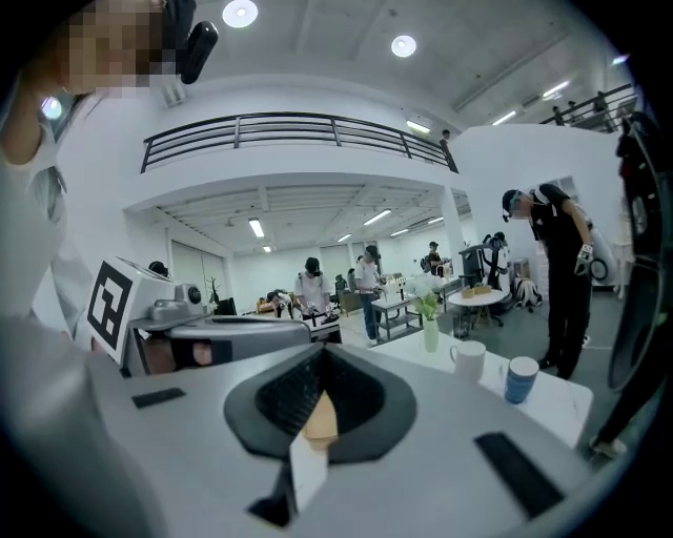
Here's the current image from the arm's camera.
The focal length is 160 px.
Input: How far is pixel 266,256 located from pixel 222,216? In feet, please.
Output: 8.8 ft
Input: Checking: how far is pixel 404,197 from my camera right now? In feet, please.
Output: 11.8 ft
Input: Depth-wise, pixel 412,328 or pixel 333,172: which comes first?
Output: Pixel 333,172
